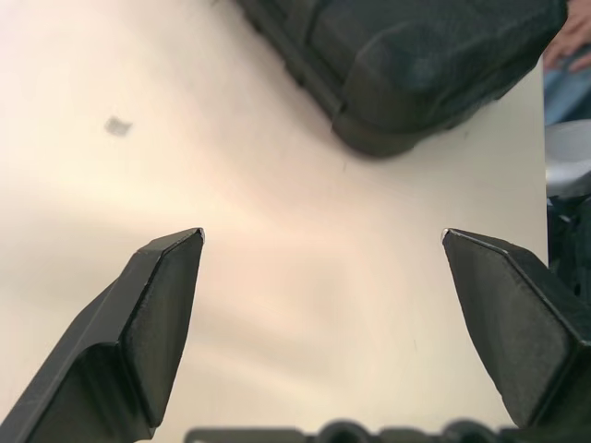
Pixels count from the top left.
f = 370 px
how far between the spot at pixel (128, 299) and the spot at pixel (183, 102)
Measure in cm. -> Measured point to point, the spot at pixel (128, 299) and the spot at pixel (183, 102) are 15 centimeters apart.
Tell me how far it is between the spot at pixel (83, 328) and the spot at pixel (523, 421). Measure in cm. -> The spot at pixel (523, 421) lies at a distance from the spot at pixel (83, 328) of about 8 centimeters.
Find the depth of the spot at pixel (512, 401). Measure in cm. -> The camera is separated from the spot at pixel (512, 401) by 7 centimeters.
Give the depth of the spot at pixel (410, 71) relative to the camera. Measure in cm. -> Looking through the camera, the spot at pixel (410, 71) is about 15 centimeters away.
